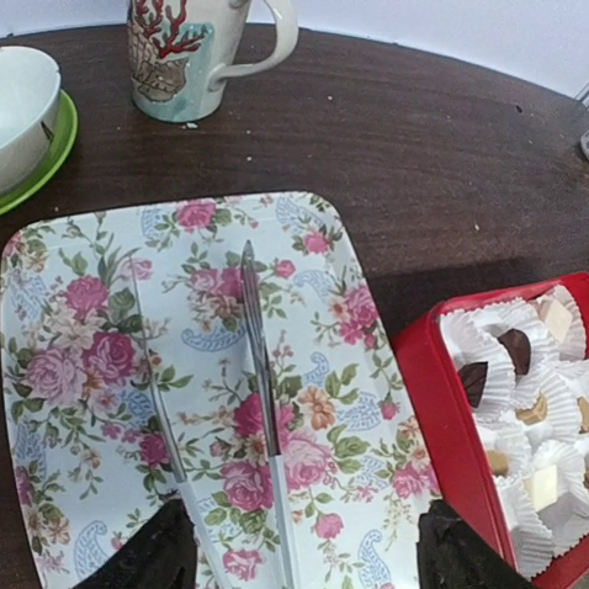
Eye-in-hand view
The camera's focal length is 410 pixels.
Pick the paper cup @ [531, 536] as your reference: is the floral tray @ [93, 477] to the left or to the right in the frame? left
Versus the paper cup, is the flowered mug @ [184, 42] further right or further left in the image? left
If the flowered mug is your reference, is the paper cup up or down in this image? down
